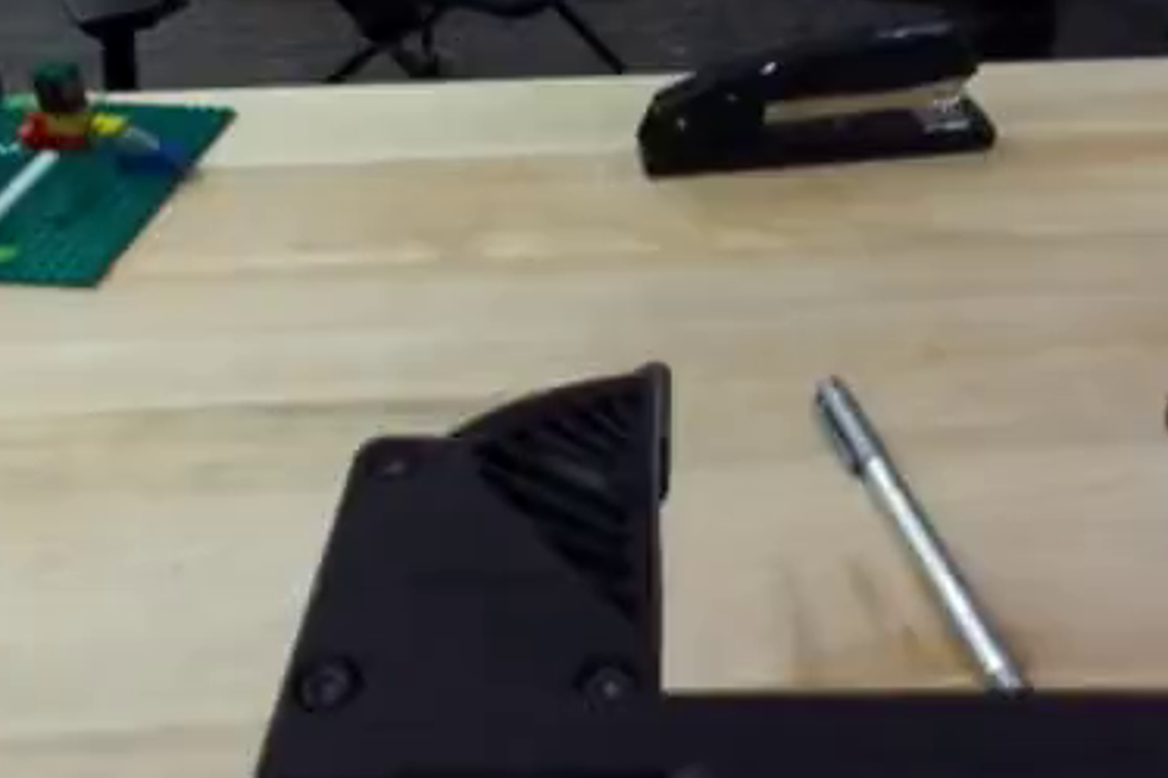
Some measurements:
[request] From the camera, how far is the black stapler at (854, 98)?
[reply] 57.8 centimeters.
[request] Do you know how wide the black stapler at (854, 98) is?
[reply] 6.1 centimeters.
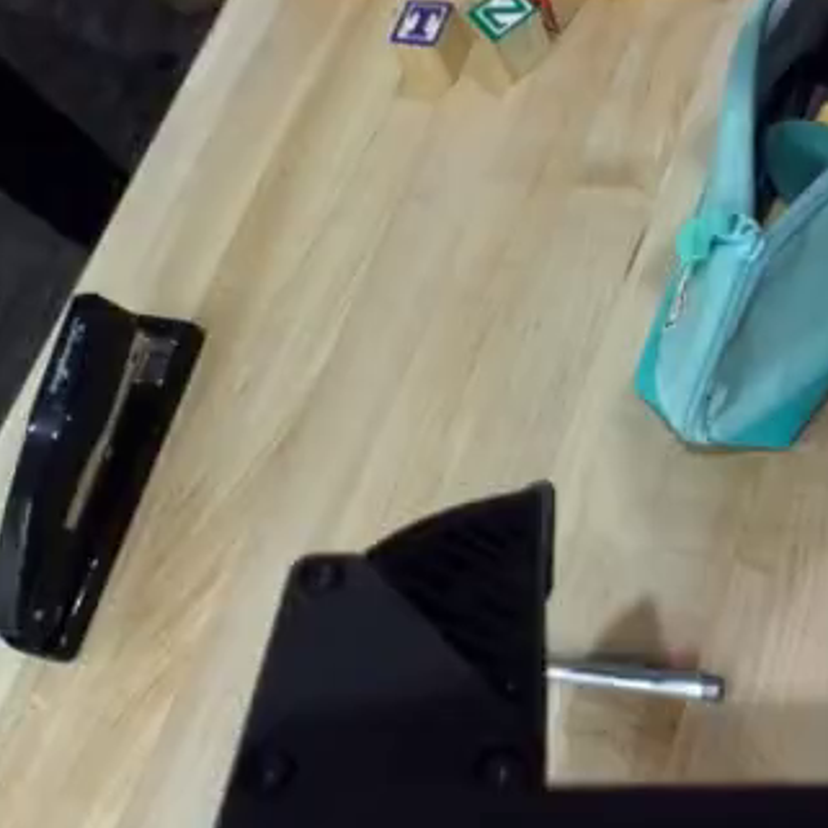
[request] From the camera, how far is the black stapler at (125, 357)?
[reply] 46.8 centimeters.
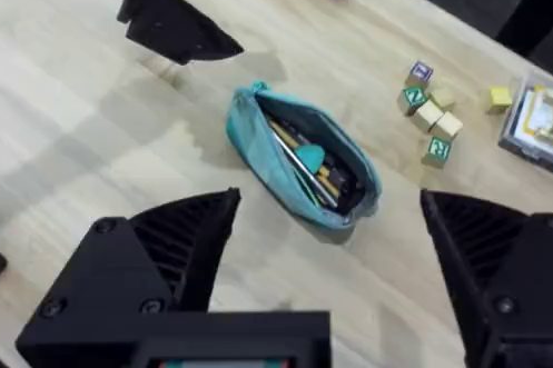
[request] From the camera, how far is the teal bag at (249, 132)?
[reply] 51.5 centimeters.
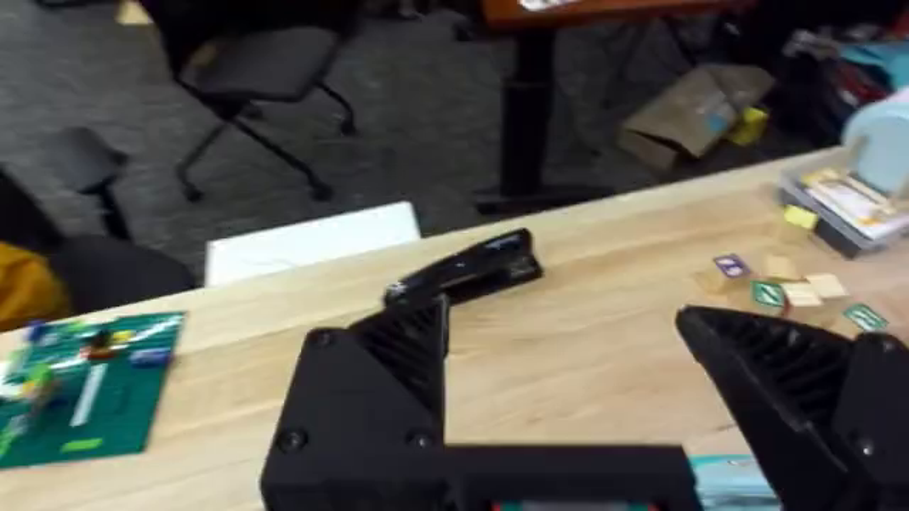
[request] From the camera, how far is the fabric at (33, 295)?
[reply] 95.5 centimeters.
